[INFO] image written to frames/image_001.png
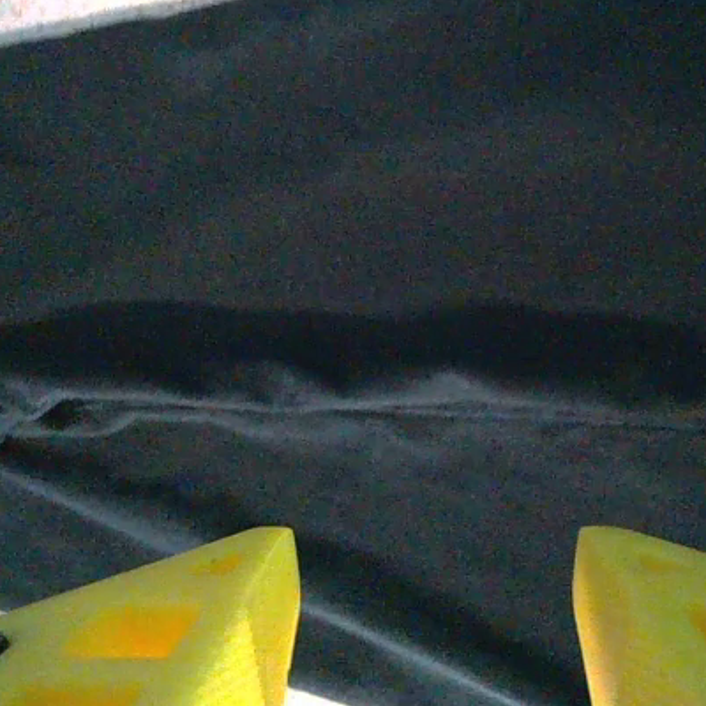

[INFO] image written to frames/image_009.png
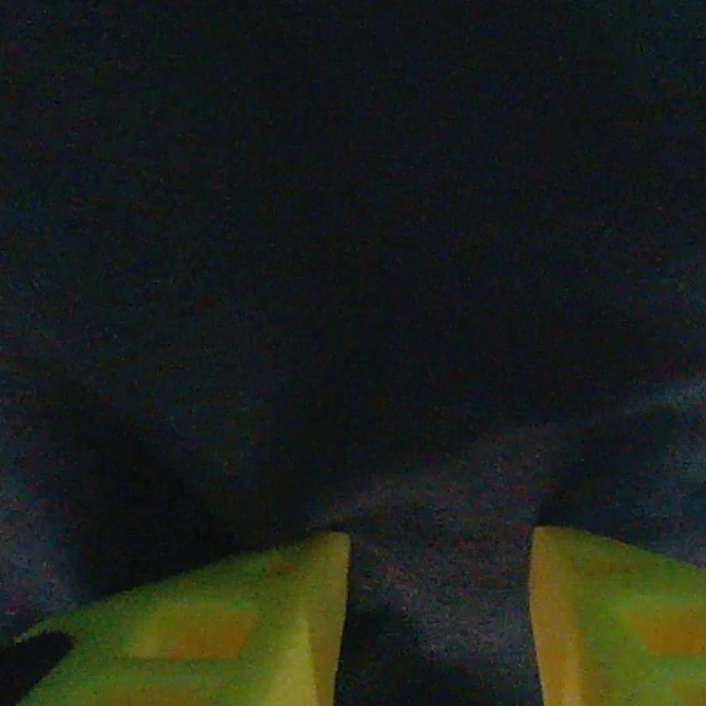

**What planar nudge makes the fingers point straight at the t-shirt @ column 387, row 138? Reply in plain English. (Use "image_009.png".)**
Along its own axes, the gripper should go toward the t-shirt @ column 387, row 138 by 0.5 centimeters to the left and 5.8 centimeters up.

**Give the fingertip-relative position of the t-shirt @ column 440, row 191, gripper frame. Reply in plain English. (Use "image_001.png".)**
In the end effector's own frame, reaching the t-shirt @ column 440, row 191 takes a move of 0.2 centimeters to the right, 1.6 centimeters up and 11.5 centimeters forward.

